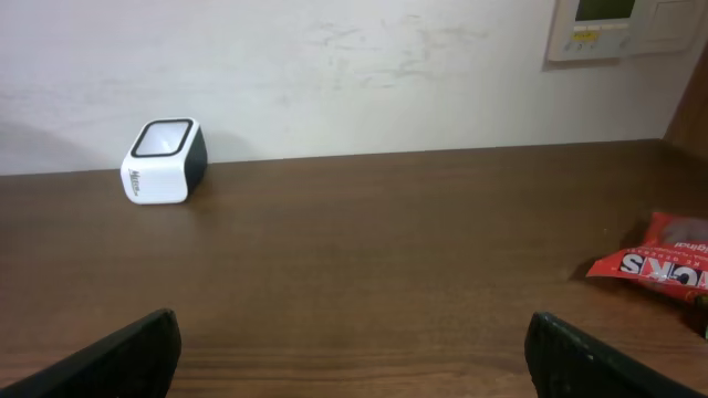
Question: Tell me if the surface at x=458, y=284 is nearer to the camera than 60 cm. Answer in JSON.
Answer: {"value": true}

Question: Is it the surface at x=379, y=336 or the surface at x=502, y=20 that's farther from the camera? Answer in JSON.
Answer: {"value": "surface at x=502, y=20"}

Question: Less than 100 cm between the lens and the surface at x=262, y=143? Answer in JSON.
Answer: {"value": true}

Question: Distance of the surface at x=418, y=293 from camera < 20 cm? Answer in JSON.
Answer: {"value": false}

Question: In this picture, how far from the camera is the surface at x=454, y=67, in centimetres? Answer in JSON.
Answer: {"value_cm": 57.5}

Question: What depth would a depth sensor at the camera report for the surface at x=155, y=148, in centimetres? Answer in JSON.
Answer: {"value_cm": 51.4}

